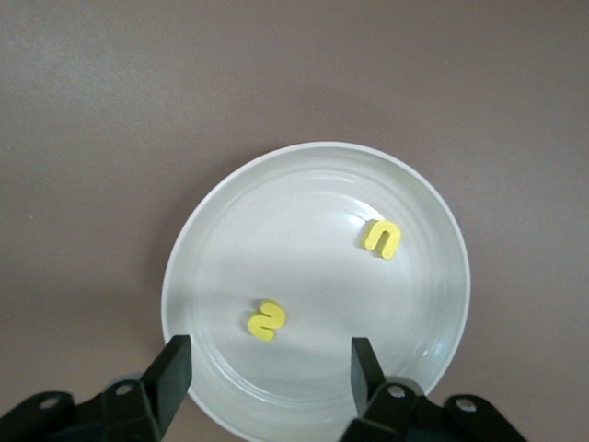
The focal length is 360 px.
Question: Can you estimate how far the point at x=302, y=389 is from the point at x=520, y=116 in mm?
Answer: 255 mm.

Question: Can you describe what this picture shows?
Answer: A round white plate holding two small yellow character-shaped pieces sits on a plain brownish surface, with two black gripper fingers reaching in from the bottom.

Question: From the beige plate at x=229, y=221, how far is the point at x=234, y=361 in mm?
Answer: 93 mm.

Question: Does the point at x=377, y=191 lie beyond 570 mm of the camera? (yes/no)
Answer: No.

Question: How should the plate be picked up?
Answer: Grip it gently by the rim and keep it level so nothing slides off.

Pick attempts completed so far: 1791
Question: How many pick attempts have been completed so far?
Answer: 1791 pick attempts have been completed so far.

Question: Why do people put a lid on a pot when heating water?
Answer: A lid keeps the heat in, so the water boils sooner.

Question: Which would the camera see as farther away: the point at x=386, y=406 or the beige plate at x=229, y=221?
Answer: The beige plate at x=229, y=221.

